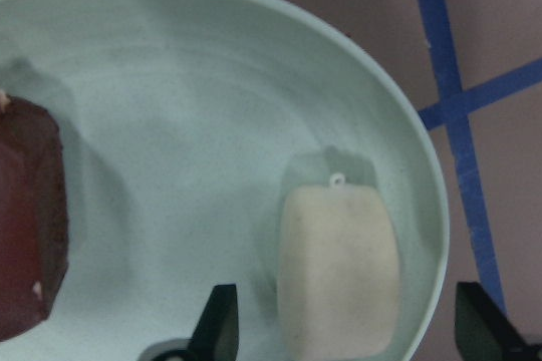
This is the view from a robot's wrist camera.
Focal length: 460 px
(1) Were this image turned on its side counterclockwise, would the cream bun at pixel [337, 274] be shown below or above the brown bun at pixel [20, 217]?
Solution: above
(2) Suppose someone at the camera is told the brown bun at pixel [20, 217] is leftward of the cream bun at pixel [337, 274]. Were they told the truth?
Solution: yes
